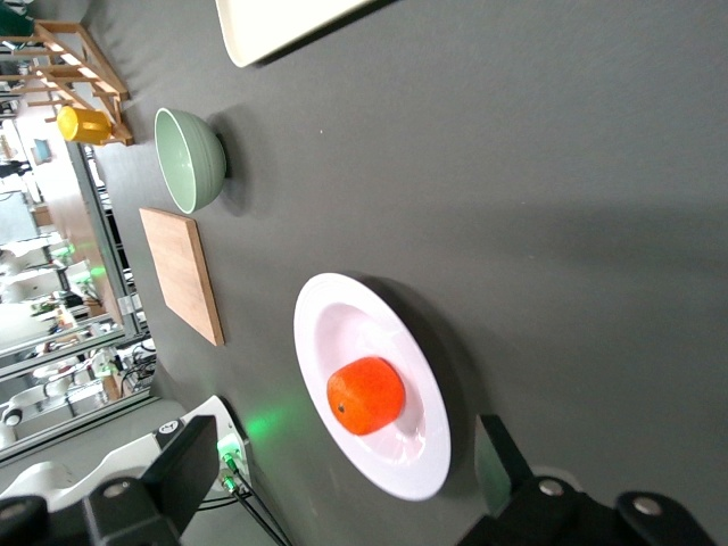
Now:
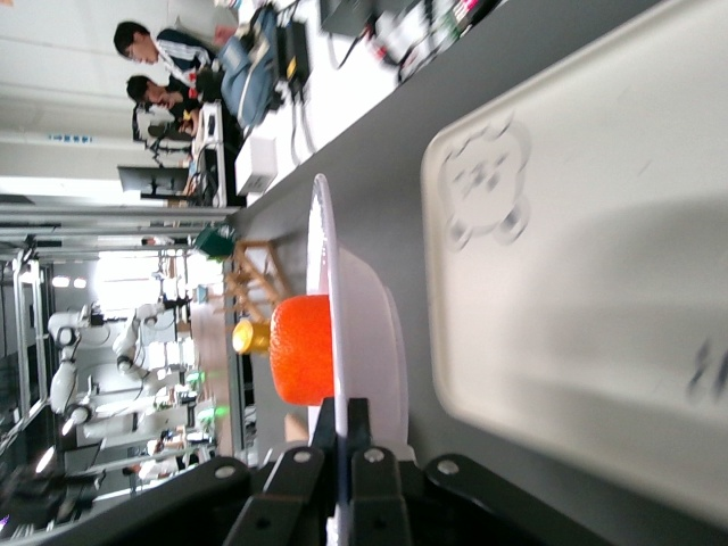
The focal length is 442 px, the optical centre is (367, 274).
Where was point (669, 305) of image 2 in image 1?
out of view
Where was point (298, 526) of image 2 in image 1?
on the gripper
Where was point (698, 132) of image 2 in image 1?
out of view
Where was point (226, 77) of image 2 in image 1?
out of view
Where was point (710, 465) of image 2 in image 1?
out of view
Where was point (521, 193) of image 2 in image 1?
out of view
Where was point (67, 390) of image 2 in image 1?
out of view
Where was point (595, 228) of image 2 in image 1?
out of view
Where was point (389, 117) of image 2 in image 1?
out of view
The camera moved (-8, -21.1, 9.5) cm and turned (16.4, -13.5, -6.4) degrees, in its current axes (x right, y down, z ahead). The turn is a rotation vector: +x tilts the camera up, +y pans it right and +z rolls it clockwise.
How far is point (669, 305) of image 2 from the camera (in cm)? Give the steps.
Same point in image 1: out of view, so can't triangulate
Estimated depth ≈ 24.3 cm
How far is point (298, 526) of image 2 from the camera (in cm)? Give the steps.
Same point in image 1: it moves with the camera, so can't triangulate
Estimated depth ≈ 9.2 cm
